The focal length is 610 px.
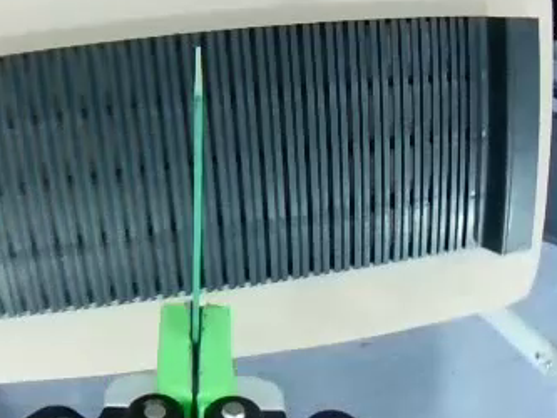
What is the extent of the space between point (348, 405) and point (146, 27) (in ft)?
4.90

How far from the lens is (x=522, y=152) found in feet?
1.38

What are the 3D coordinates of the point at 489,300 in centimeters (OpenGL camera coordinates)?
(19.2, -8.2, -51.6)

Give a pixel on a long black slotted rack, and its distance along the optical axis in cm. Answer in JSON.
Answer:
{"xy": [35, 181], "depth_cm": 35.8}

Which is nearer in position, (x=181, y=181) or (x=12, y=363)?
(x=181, y=181)

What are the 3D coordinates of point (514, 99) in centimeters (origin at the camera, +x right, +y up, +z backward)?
(17.3, 7.6, -40.7)

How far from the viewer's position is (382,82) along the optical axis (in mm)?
401

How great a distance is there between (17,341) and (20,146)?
0.516 ft

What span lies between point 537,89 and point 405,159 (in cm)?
11.5

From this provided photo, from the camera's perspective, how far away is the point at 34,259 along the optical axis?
374 millimetres

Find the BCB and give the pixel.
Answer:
[196,181]

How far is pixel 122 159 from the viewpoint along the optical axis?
0.37 meters

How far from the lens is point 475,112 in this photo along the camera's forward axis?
1.402ft

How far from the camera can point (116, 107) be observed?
1.177 feet

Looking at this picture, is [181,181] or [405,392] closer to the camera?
[181,181]

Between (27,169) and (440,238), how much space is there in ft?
0.99

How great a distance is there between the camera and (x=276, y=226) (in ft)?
1.36

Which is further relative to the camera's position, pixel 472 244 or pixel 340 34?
pixel 472 244

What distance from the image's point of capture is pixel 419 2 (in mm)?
414
